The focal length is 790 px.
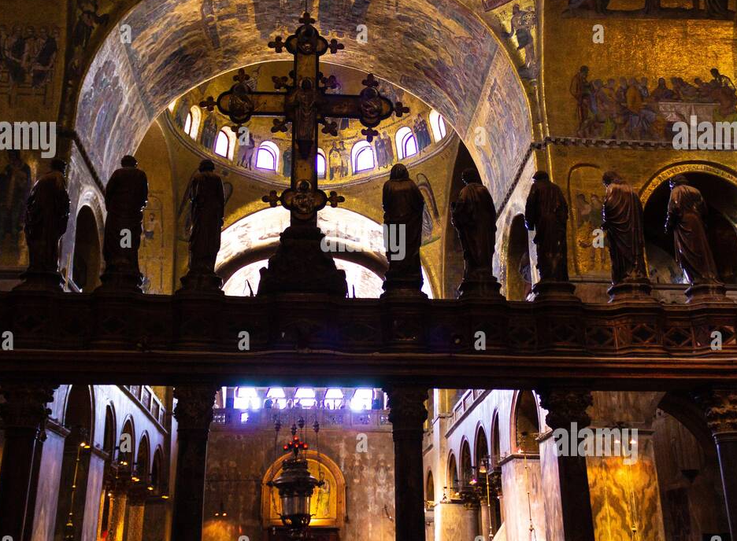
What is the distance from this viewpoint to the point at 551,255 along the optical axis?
6966mm

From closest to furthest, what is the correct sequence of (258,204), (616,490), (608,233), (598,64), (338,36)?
1. (608,233)
2. (616,490)
3. (598,64)
4. (338,36)
5. (258,204)

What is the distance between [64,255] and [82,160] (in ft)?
6.79

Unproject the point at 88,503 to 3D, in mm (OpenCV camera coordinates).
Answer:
(-5627, 4694, 15811)

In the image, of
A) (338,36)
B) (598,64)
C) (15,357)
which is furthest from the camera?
(338,36)

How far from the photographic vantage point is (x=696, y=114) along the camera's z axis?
14916mm

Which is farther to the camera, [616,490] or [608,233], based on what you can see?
[616,490]

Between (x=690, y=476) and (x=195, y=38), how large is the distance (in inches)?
539

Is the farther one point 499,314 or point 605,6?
point 605,6

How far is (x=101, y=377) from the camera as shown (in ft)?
20.3

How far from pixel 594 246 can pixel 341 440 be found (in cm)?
2057

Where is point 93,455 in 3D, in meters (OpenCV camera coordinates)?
(-5.62, 3.79, 16.06)

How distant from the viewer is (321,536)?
1206 inches

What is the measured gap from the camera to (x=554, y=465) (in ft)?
41.4

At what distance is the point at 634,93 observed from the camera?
48.8 feet

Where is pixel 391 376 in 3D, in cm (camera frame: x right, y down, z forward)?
(19, 87, 645)

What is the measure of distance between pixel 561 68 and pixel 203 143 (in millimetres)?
13842

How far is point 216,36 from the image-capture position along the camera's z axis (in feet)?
58.5

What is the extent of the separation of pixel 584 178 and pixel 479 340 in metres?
8.72

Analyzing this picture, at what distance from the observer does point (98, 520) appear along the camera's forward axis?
1680 cm

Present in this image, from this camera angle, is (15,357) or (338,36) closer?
(15,357)

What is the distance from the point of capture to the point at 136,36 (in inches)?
627

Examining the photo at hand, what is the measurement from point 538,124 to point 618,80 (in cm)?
176
